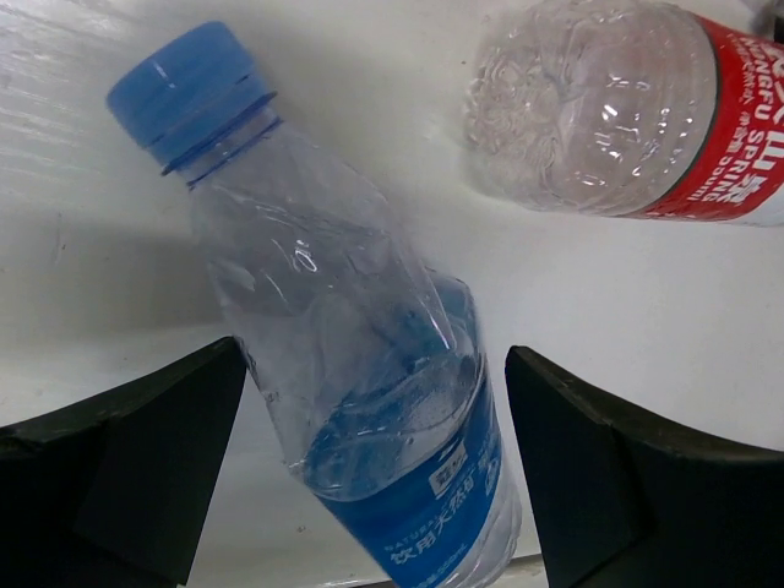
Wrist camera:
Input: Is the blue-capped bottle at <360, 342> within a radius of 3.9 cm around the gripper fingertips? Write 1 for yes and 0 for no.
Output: 1
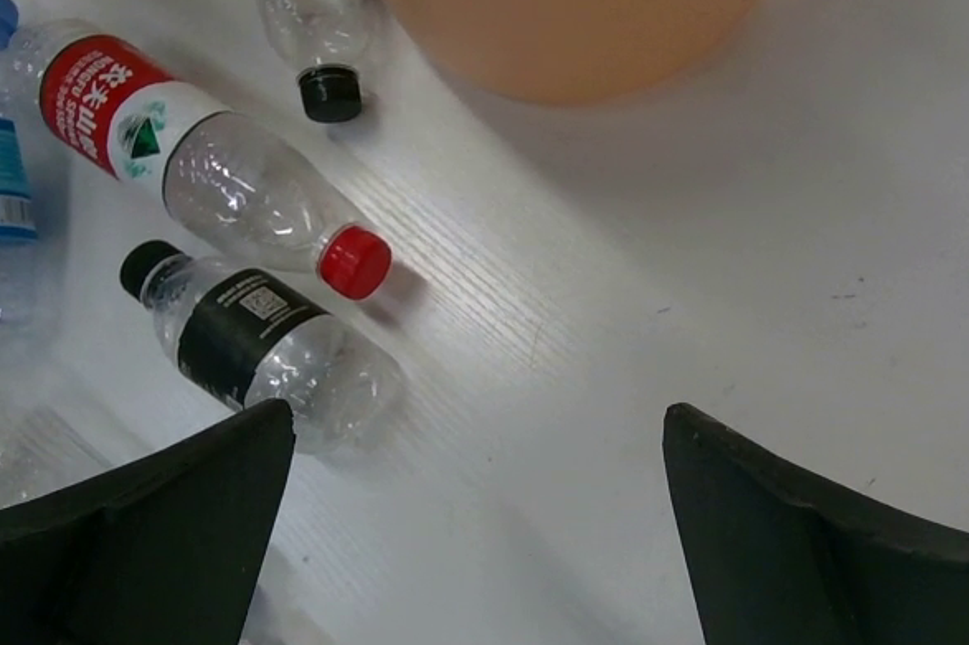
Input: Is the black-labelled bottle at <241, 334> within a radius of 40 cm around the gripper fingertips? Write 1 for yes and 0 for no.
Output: 1
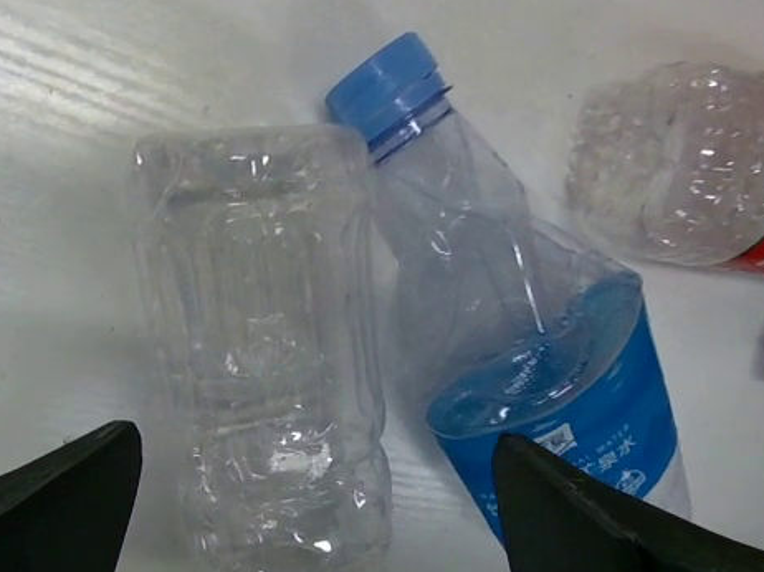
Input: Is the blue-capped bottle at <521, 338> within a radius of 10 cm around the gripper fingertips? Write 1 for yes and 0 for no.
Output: 1
